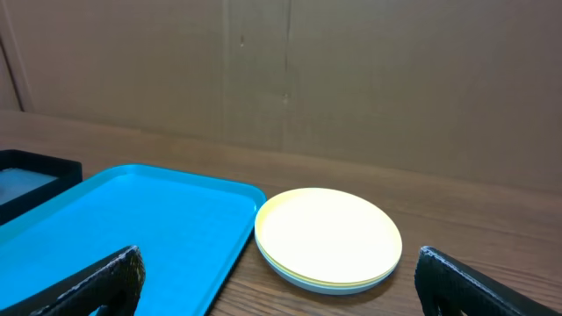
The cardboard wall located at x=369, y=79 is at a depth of 56 centimetres.
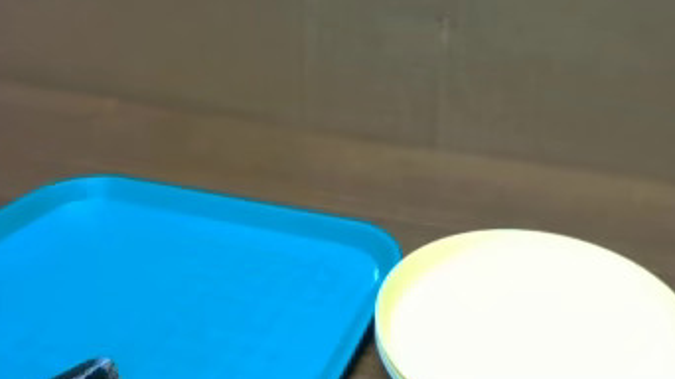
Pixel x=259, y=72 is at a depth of 71 centimetres.
